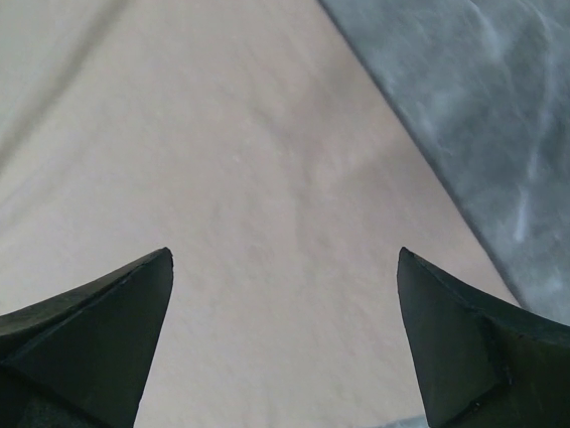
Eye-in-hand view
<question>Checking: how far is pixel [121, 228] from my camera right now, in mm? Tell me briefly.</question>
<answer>Relative to the camera, pixel [121, 228] sits at a depth of 300 mm.</answer>
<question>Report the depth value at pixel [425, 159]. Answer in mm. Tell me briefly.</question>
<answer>The camera sees pixel [425, 159] at a depth of 187 mm.</answer>
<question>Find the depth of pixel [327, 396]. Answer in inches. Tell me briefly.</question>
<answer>Pixel [327, 396] has a depth from the camera of 10.1 in.</answer>
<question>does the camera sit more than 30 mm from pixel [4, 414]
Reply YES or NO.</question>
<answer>YES.</answer>
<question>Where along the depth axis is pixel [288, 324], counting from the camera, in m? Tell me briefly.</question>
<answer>The camera is separated from pixel [288, 324] by 0.254 m.</answer>
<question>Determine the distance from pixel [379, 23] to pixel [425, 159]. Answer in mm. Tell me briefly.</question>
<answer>Measured point to point, pixel [379, 23] and pixel [425, 159] are 67 mm apart.</answer>
